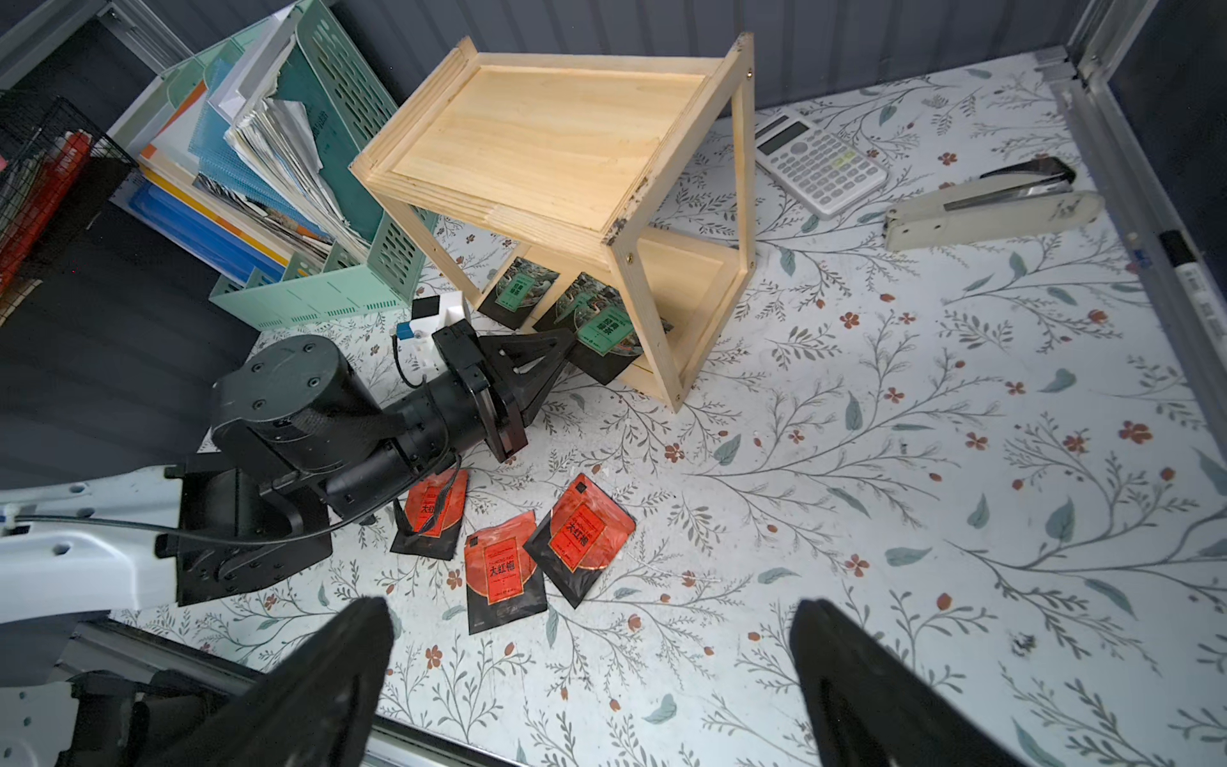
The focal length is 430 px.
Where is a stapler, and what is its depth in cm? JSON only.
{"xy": [1020, 201], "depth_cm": 38.5}
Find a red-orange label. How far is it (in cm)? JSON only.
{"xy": [581, 531], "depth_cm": 40.7}
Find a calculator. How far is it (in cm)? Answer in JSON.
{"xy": [824, 171], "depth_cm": 49.0}
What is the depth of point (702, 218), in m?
0.535
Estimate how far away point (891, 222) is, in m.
0.423
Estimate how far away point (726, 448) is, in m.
0.403
